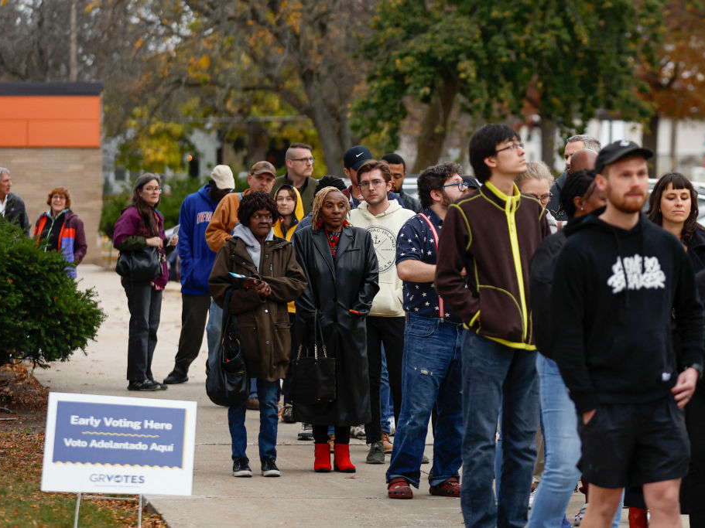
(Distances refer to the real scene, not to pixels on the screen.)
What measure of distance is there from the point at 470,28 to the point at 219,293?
39192 mm

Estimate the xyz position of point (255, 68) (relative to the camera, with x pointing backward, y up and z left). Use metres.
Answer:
(-64.62, 5.56, 2.75)

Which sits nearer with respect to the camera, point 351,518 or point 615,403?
point 615,403

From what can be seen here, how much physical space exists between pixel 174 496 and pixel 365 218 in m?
3.21

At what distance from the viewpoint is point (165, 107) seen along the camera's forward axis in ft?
204

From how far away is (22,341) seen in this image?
17562 mm

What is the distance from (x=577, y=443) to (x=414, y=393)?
311 centimetres

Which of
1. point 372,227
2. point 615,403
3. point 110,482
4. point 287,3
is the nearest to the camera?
point 615,403

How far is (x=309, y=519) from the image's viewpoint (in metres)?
12.4

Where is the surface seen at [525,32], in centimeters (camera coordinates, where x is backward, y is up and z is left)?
(-5375, 547, -410)

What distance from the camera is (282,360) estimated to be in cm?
1452

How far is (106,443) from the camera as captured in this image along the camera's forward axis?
1067 centimetres

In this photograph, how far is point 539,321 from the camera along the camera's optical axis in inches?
377

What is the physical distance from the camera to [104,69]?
246 ft

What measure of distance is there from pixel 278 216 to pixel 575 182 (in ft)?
17.3

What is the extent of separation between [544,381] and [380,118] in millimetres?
44394

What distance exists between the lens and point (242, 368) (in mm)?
14305

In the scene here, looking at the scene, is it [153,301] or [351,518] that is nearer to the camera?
[351,518]

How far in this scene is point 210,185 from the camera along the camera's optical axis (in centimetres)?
2111

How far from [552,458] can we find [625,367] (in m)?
1.62

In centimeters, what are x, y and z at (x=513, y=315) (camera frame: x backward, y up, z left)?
(-1049, -24, -74)

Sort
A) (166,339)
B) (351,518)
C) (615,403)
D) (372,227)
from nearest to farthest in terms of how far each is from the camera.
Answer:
(615,403)
(351,518)
(372,227)
(166,339)
